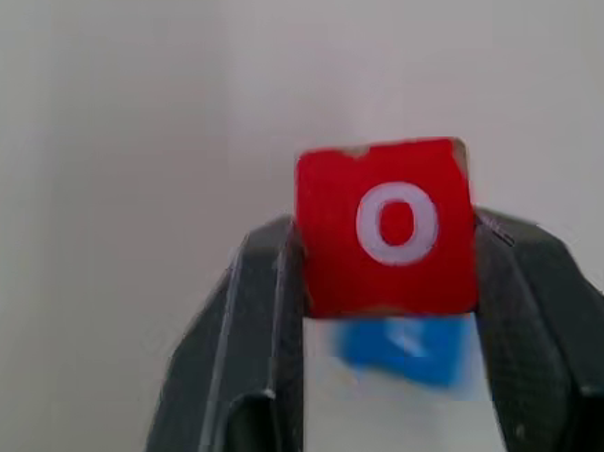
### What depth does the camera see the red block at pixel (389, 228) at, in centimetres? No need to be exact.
~10 centimetres

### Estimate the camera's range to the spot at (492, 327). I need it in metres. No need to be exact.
~0.08 metres

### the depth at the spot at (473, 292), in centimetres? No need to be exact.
~9 centimetres

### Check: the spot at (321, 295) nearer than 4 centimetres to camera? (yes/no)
No

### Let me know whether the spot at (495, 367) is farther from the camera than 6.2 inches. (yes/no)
No

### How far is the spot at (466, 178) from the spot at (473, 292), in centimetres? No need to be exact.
~2 centimetres

